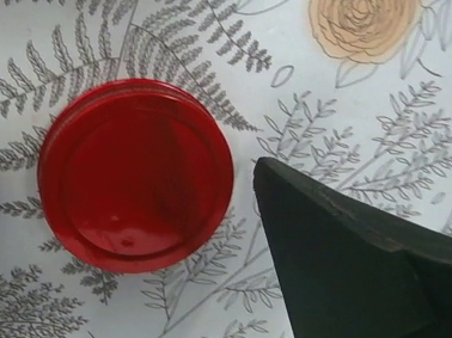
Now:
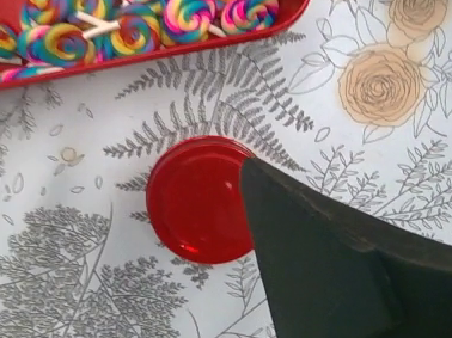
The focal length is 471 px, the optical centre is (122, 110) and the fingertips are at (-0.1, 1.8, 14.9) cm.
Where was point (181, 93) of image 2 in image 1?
[70, 12]
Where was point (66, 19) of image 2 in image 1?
out of view
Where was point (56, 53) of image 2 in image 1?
out of view
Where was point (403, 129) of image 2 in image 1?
[388, 67]
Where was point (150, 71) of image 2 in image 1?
out of view
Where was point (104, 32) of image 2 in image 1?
out of view
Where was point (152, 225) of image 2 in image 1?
[46, 220]
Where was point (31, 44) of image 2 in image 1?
out of view
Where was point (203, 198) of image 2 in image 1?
[127, 176]
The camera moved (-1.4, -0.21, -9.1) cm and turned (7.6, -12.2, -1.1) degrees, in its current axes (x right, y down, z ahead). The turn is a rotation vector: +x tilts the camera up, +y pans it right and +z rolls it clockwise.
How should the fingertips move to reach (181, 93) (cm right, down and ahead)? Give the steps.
Same point in image 1: (70, 12)
Lens distortion: small
Corrected for the turn = (70, 12) rotated by (-7.6, 12.2, 1.1) degrees = (172, 76)
Disparity in y = 76 - 93 = -17 px
Pixels from centre = 76 - 110 = -34 px
Depth = (focal length * move down - pixels from centre * move ahead) / disparity = (471 * (-0.21) - (-34) * (-9.1)) / (-17) = (-98.91 - 309.4) / (-17) = -408.31 / (-17) = 24.0 cm
Right of the camera = (x - centre x) * depth / focal length = (181 - 122) * 24.0 / 471 = 3.0 cm
Down from the camera = (y - centre y) * depth / focal length = (93 - 110) * 24.0 / 471 = -0.9 cm
Offset = (right, down, depth) - fingertips = (3.0, -0.9, 24.0) - (-0.1, 1.8, 14.9) = (3.1, -2.7, 9.1) cm
Would closing now pinch that exact spot? no
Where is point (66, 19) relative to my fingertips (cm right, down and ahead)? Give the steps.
Same point in image 1: out of view, so can't triangulate
Depth by eye ~ 21.6 cm
Right of the camera = (x - centre x) * depth / focal length = (66 - 122) * 21.6 / 471 = -2.6 cm
Down from the camera = (y - centre y) * depth / focal length = (19 - 110) * 21.6 / 471 = -4.2 cm
Offset = (right, down, depth) - fingertips = (-2.6, -4.2, 21.6) - (-0.1, 1.8, 14.9) = (-2.5, -6.0, 6.7) cm
Would closing now pinch that exact spot? no
